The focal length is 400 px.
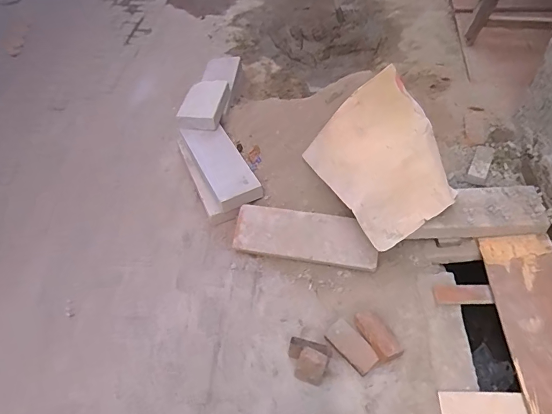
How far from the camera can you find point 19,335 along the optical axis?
1.522m

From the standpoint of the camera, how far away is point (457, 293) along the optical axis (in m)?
1.432

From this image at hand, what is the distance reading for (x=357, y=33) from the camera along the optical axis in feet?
8.209

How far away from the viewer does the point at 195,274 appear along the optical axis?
154.2 cm

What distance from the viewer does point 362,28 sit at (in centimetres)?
263.7

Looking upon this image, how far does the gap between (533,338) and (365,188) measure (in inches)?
28.28

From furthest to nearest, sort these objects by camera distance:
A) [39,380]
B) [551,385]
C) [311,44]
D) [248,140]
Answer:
[311,44]
[248,140]
[39,380]
[551,385]

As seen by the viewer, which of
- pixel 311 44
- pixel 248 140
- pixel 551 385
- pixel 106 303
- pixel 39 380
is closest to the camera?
pixel 551 385

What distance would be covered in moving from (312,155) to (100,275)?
101.3cm

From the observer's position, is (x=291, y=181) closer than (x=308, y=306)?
No

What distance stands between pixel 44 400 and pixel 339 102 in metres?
1.560

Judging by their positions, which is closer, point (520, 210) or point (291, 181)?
point (520, 210)

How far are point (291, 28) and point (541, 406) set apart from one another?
7.699 feet

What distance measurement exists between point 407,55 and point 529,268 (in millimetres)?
1504

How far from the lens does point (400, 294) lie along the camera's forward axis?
58.81 inches

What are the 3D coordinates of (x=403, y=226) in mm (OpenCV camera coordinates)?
(463, 72, 1455)

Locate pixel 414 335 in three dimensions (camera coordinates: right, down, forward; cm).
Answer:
(48.2, 44.7, 139.2)

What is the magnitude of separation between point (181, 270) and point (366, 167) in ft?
2.638

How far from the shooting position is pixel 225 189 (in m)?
1.722

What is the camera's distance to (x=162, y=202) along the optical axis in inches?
77.23

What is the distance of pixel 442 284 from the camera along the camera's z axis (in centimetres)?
147.0

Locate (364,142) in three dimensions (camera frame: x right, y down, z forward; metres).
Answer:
(0.343, -0.250, 1.555)
